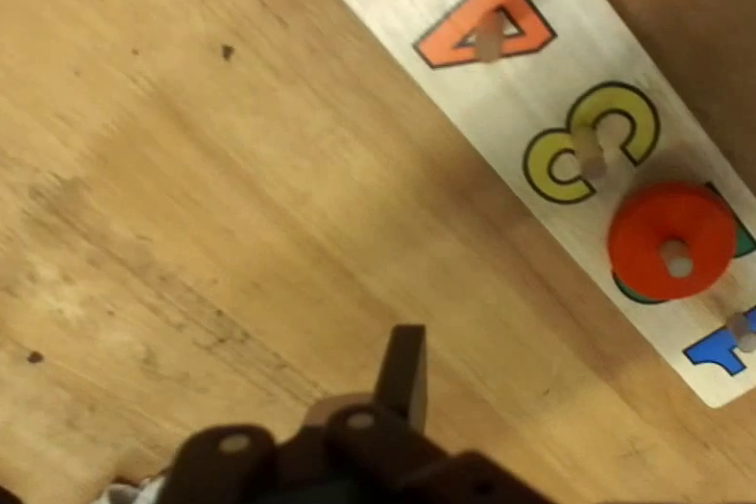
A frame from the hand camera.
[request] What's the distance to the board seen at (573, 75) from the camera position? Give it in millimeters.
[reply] Approximately 205 millimeters
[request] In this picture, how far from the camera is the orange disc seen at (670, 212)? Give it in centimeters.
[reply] Approximately 21.0 centimeters
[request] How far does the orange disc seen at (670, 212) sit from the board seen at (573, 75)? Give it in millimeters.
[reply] Approximately 50 millimeters
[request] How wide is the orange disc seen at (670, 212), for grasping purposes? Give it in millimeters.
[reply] Approximately 38 millimeters
